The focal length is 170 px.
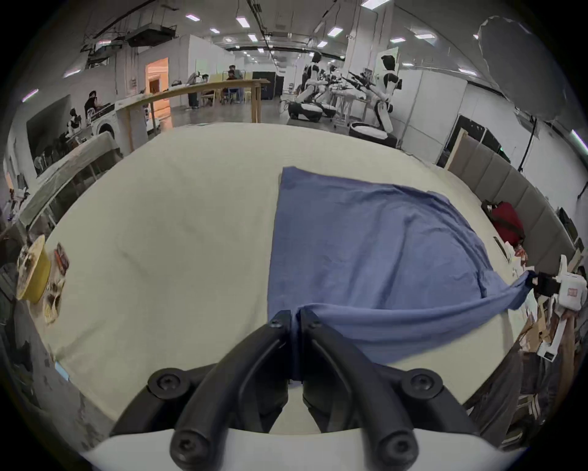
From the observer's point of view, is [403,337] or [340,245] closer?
[403,337]

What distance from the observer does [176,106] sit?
13.359 feet

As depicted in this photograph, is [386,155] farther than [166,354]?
Yes

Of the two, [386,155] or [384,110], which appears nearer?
[386,155]

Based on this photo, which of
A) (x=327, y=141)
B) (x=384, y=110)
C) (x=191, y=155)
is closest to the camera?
(x=191, y=155)

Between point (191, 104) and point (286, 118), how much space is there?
3798mm

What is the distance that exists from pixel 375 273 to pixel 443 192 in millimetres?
665

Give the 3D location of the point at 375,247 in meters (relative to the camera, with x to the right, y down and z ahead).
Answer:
(0.141, 0.020, 0.281)

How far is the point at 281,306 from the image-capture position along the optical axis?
19.6 cm

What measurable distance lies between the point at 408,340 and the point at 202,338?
0.238 metres

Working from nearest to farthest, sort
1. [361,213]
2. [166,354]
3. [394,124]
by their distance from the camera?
[166,354] < [361,213] < [394,124]

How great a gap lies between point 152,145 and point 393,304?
42.09 inches

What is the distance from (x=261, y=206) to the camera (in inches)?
12.62

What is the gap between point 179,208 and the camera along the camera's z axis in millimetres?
298

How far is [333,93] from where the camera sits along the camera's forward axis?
3.323 meters

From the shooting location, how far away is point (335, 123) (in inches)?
132.45

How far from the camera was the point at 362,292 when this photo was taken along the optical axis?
219 mm

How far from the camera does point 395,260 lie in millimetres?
265

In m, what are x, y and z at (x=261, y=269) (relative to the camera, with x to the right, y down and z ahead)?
(-0.043, 0.046, 0.229)

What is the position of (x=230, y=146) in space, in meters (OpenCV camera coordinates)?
(-0.229, -0.321, 0.546)

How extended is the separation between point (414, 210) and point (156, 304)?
0.555 meters

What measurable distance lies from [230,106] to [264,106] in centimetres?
118.0

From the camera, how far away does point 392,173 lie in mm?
559
